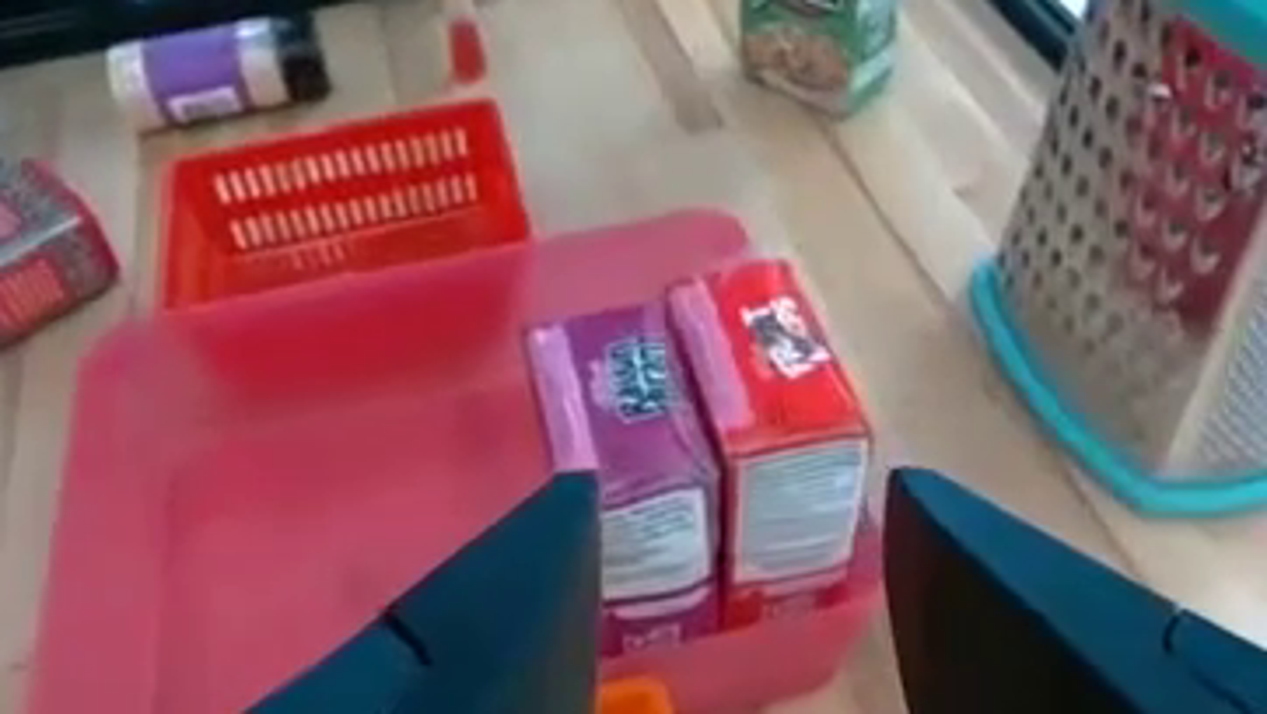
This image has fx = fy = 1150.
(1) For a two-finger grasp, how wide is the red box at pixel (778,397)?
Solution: 4.0 cm or so.
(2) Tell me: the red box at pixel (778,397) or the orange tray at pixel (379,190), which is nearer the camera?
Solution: The red box sits closer.
